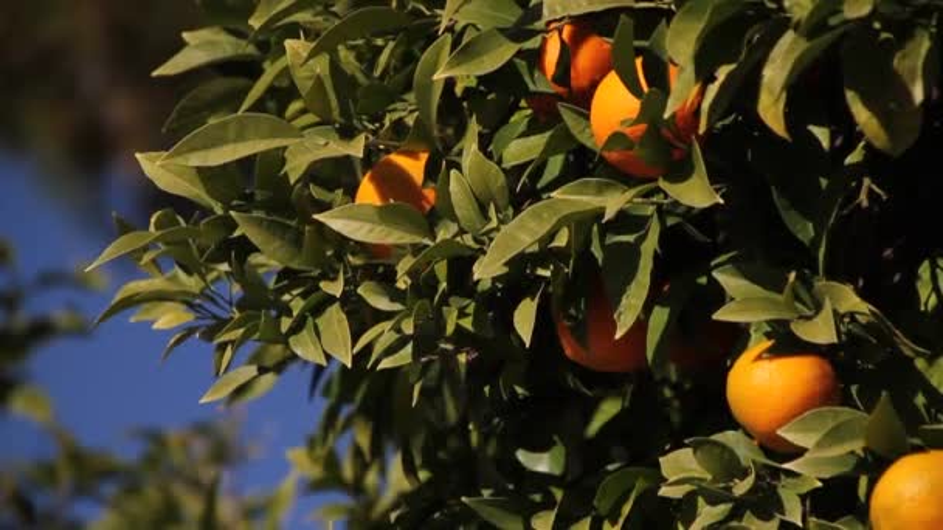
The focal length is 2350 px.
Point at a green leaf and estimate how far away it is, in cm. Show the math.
Position in the image: (231, 140)
Edge pixels: (160, 160), (297, 129)
Size in the image = √((297 - 160)² + (160 - 129)²) = 140 px
True size ≈ 9.4 cm
Distance = focal length · true size / size in the image = 2350 · 9.4 / 140 = 157.8 cm
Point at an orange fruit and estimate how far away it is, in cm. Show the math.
Position in the image: (628, 109)
Edge pixels: (590, 113), (697, 130)
Size in the image = √((697 - 590)² + (130 - 113)²) = 108 px
True size ≈ 6.9 cm
Distance = focal length · true size / size in the image = 2350 · 6.9 / 108 = 150.1 cm
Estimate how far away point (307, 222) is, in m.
1.629
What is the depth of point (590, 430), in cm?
170.8
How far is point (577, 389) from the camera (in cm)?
169.6
